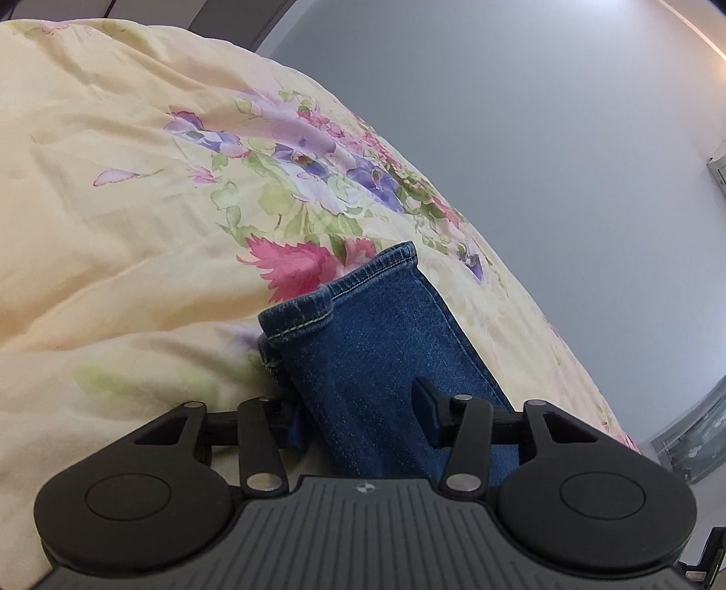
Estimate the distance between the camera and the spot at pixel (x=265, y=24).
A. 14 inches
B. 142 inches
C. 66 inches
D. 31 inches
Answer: C
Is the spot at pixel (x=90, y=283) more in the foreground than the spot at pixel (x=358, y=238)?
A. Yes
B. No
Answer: A
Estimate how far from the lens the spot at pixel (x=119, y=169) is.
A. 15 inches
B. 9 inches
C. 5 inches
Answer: C
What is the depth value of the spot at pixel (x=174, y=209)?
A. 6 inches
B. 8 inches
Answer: A
